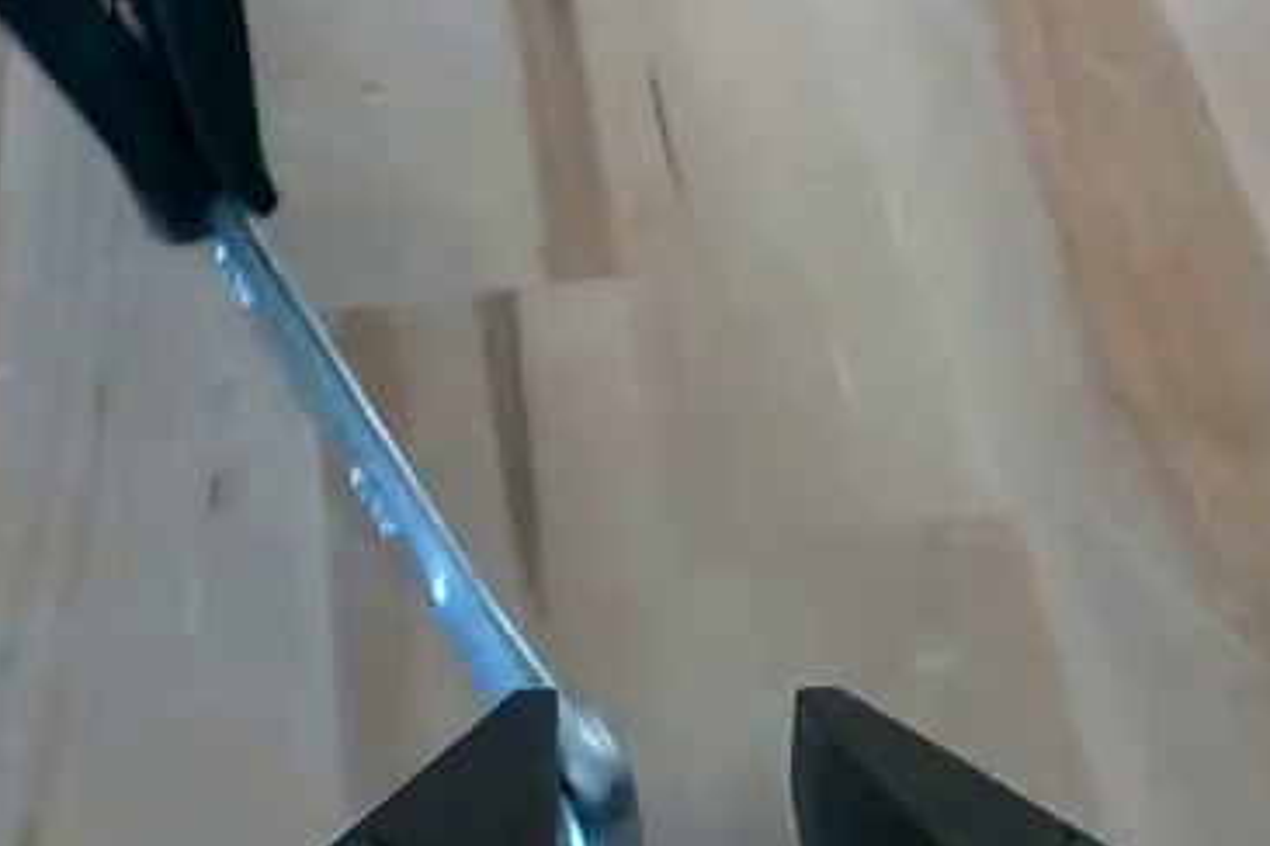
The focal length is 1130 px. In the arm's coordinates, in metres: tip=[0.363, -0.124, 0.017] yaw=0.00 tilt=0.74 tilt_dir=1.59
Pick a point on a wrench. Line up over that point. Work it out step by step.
Wrench: at (591, 764)
Where the gripper would land: (680, 789)
Offset right in the picture ≈ -0.011 m
Offset up in the picture ≈ 0.003 m
Picture right, in the arm's axes = (cos(yaw), sin(yaw)) = (cos(0.00), sin(0.00)) = (1.000, 0.000)
Picture up, in the arm's axes = (-sin(yaw), cos(yaw)) = (0.000, 1.000)
Move = offset right × picture right + offset up × picture up = -0.011 × (1.000, 0.000) + 0.003 × (0.000, 1.000) = (-0.011, 0.003) m
New position = tip + move = (0.363, -0.124) + (-0.011, 0.003) = (0.352, -0.121) m
Distance to move = √((-0.011)² + 0.003²) = 0.011 m
Lined up before the move (within 0.02 m)? 0.011 < 0.02, so yes
